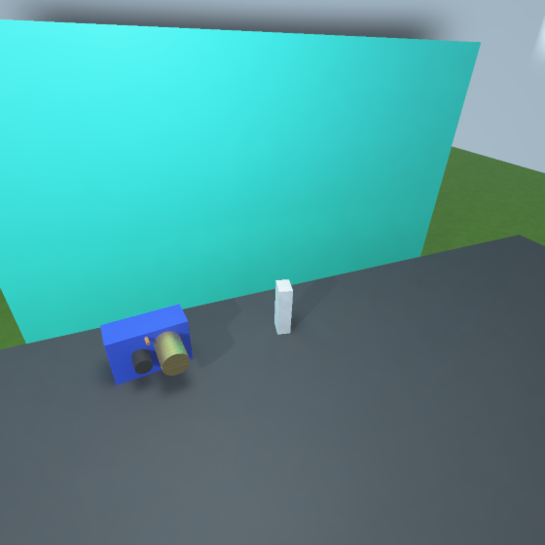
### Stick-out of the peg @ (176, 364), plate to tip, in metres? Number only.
0.056

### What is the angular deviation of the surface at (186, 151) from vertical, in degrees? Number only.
0

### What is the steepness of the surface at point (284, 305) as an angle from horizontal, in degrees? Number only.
90

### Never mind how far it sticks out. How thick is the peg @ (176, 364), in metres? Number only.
0.043

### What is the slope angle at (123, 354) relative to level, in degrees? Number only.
90

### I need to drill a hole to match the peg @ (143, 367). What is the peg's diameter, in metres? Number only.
0.027

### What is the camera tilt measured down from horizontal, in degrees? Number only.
32

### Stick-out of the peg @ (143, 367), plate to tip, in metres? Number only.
0.028

